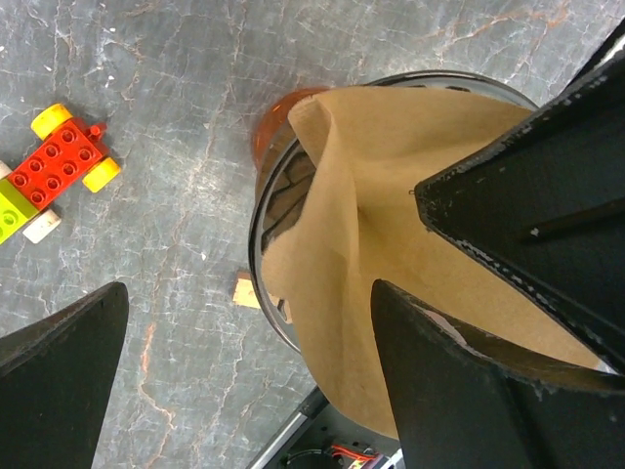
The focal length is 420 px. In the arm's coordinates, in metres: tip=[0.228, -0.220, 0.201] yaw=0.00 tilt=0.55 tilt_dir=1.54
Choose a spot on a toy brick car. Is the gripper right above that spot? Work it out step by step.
Toy brick car: at (20, 191)
Spot straight below the gripper: (244, 178)
Offset right in the image ≈ -0.159 m
Offset up in the image ≈ -0.001 m
Image right, in the arm's axes = (cos(yaw), sin(yaw)) = (cos(0.00), sin(0.00)) = (1.000, 0.000)
Image up, in the arm's axes = (-sin(yaw), cos(yaw)) = (0.000, 1.000)
Move = offset right · image right + offset up · image up = -0.159 · (1.000, 0.000) + (-0.001) · (0.000, 1.000) = (-0.159, -0.001) m
Target = tip + move = (0.228, -0.220) + (-0.159, -0.001) = (0.069, -0.221) m
Distance to move = √((-0.159)² + (-0.001)²) = 0.159 m
Lined up (within 0.02 m)? 0.159 ≥ 0.02, so no
